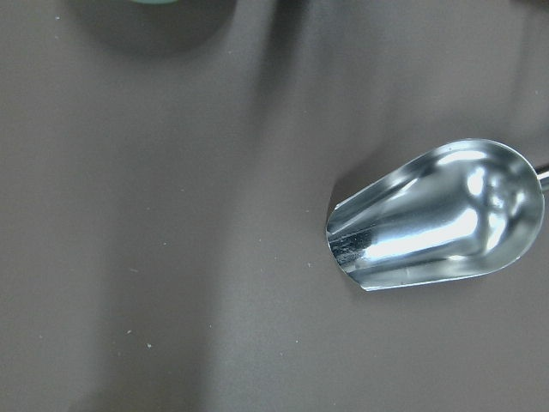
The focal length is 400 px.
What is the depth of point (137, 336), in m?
0.32
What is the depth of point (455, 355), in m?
0.32
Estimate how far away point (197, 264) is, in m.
0.31
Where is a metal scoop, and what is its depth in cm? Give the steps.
Pixel: (456, 214)
Edge pixels: (428, 152), (451, 279)
Size in the image = √((451 - 428)² + (279 - 152)²) = 129 px
Physical size ≈ 9.8 cm
Distance from the camera = focal length × physical size / size in the image = 400 × 9.8 / 129 = 30.4 cm
